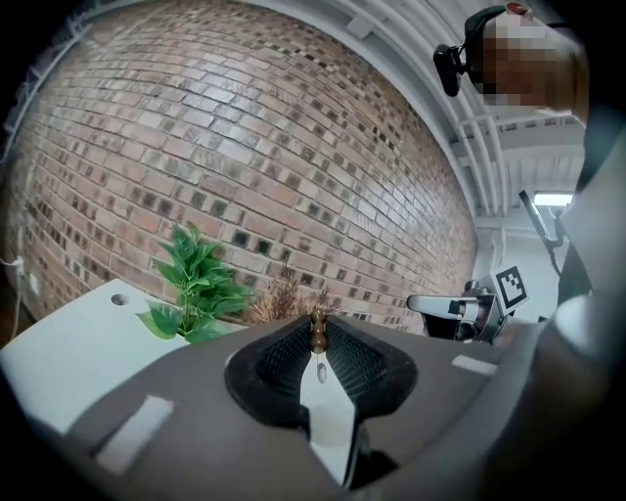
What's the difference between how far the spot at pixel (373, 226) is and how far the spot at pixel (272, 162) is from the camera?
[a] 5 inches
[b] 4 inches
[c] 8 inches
[c]
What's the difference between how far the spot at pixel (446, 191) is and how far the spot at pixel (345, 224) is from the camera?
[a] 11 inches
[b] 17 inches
[b]
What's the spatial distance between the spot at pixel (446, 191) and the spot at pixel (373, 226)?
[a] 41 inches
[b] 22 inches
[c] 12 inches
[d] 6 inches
[a]
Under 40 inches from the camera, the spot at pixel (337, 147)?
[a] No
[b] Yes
[b]
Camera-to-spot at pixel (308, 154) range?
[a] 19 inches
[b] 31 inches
[a]
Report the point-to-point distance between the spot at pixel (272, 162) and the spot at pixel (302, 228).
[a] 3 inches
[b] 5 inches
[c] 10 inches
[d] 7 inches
[c]
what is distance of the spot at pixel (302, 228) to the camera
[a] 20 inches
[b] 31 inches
[a]
